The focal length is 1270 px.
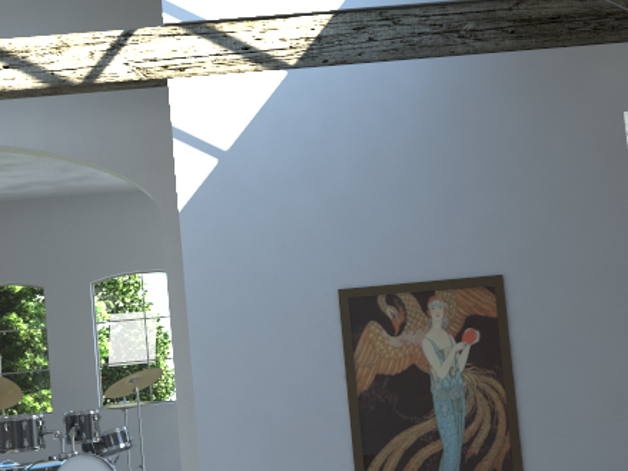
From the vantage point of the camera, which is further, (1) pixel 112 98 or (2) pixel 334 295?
(1) pixel 112 98

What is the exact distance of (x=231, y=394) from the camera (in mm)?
5550

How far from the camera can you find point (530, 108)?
18.8ft

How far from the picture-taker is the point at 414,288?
5.61 meters

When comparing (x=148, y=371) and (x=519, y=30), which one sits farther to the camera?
(x=148, y=371)

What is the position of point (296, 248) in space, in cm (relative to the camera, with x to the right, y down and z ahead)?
(-8, 6, 562)

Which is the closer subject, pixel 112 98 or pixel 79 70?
pixel 79 70

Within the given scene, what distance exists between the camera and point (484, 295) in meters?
5.63

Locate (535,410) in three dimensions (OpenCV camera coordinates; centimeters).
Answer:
(98, 77, 559)

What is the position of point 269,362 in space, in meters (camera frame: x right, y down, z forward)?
(-0.19, 0.56, 5.57)

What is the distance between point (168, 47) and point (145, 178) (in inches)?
52.8

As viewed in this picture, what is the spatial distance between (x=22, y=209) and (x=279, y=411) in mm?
7027

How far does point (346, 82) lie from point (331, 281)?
897 millimetres

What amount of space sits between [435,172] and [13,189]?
639 cm

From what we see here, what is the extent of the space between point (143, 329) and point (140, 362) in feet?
1.02

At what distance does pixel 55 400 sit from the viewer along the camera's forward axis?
1186 cm

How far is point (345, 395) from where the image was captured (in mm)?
5567

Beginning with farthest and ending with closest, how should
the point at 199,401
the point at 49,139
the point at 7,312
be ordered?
1. the point at 7,312
2. the point at 49,139
3. the point at 199,401

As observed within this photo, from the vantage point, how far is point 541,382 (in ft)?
18.4

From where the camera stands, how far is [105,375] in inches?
473

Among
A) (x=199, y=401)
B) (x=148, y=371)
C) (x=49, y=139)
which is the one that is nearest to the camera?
(x=199, y=401)

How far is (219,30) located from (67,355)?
22.3 ft

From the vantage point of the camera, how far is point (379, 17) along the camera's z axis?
574 cm
